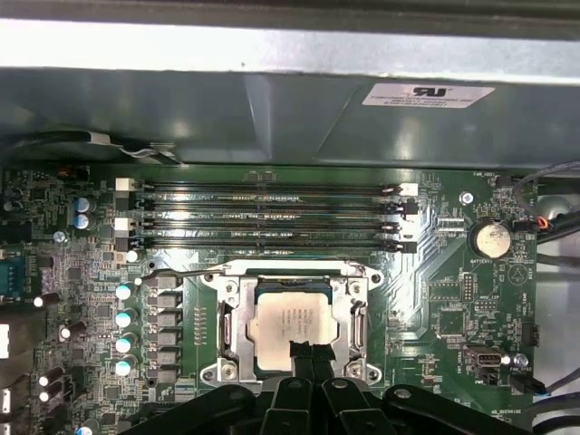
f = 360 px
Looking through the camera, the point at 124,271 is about 20 cm away.
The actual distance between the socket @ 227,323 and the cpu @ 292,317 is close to 4 cm.
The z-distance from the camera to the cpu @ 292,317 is 20 cm.
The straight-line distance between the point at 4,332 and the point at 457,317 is 24 cm.
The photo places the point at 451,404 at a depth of 10 cm.
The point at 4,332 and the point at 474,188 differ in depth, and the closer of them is the point at 4,332.
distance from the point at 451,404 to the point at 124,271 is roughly 17 cm
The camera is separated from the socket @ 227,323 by 20 cm.
